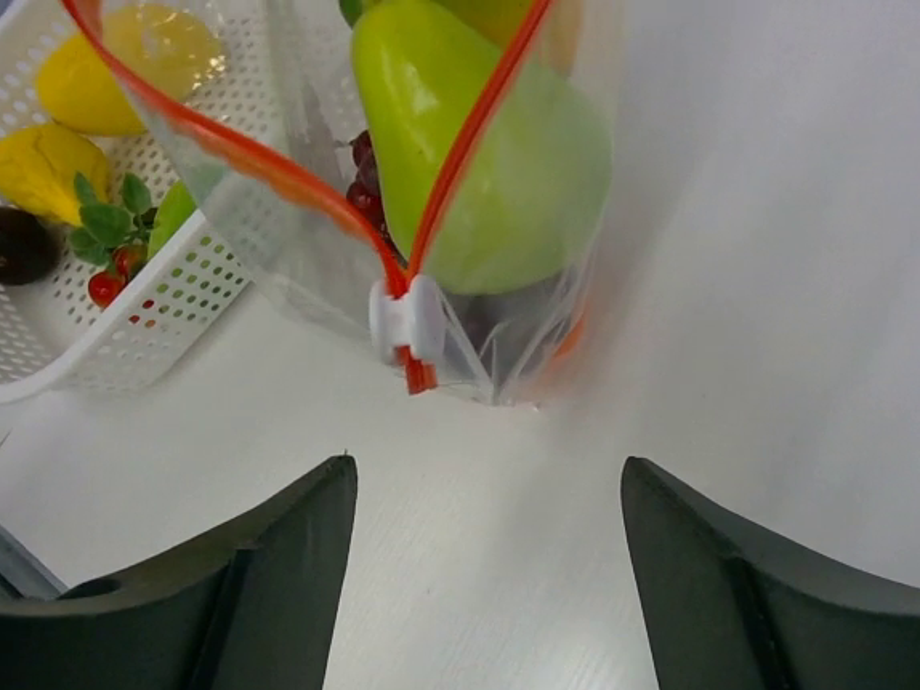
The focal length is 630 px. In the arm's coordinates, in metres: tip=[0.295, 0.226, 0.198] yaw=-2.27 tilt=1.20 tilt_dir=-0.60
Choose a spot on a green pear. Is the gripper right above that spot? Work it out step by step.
Green pear: at (420, 87)
Where the gripper would land: (581, 538)
Error right in the image: about -0.014 m
Error up in the image: about 0.103 m
Image right, in the arm's axes = (cos(yaw), sin(yaw)) = (cos(-2.27), sin(-2.27)) = (-0.644, -0.765)
Image up, in the arm's axes = (-sin(yaw), cos(yaw)) = (0.765, -0.644)
Move = error right * image right + error up * image up = -0.014 * (-0.644, -0.765) + 0.103 * (0.765, -0.644) = (0.088, -0.056) m
New position = tip + move = (0.295, 0.226) + (0.088, -0.056) = (0.383, 0.170) m
Distance to move = sqrt(0.088^2 + (-0.056)^2) = 0.104 m
Lined up (within 0.02 m)? 0.104 >= 0.02, so no
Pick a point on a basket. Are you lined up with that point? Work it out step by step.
Basket: at (44, 336)
Where the gripper would land: (581, 538)
Error right in the image: about -0.360 m
Error up in the image: about 0.142 m
Image right, in the arm's axes = (cos(yaw), sin(yaw)) = (cos(-2.27), sin(-2.27)) = (-0.644, -0.765)
Image up, in the arm's axes = (-sin(yaw), cos(yaw)) = (0.765, -0.644)
Move = error right * image right + error up * image up = -0.360 * (-0.644, -0.765) + 0.142 * (0.765, -0.644) = (0.340, 0.184) m
New position = tip + move = (0.295, 0.226) + (0.340, 0.184) = (0.635, 0.410) m
Distance to move = sqrt(0.340^2 + 0.184^2) = 0.387 m
Lined up (within 0.02 m)? 0.387 >= 0.02, so no
